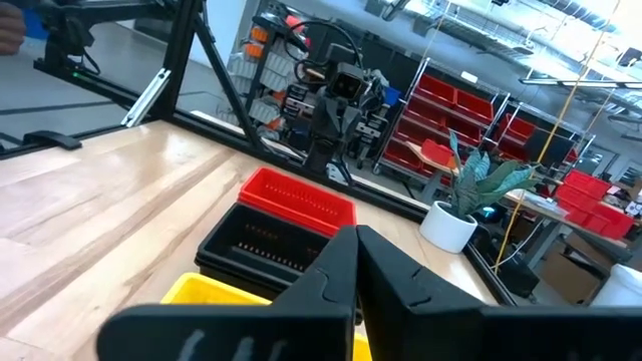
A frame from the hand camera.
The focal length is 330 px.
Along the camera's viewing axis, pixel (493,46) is 4.02 meters out.
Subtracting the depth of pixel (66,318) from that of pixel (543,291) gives 2.84 meters.
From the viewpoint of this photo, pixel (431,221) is 0.68 meters away.
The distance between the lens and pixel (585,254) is 3.19 meters.
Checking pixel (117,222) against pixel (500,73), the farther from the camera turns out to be pixel (500,73).
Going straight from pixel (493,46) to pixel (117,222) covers 4.69 meters.
